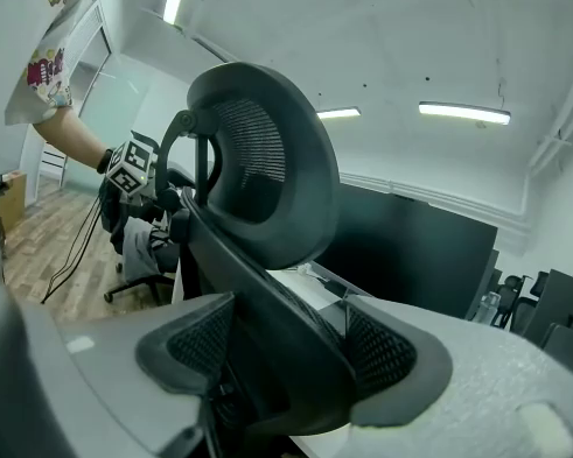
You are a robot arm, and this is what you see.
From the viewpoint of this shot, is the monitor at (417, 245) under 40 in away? yes
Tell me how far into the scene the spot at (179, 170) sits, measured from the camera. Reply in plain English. Close to 15.1 in.
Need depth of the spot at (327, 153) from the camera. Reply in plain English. Approximately 4.3 in.
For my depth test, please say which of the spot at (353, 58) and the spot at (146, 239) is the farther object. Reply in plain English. The spot at (353, 58) is the farther one.
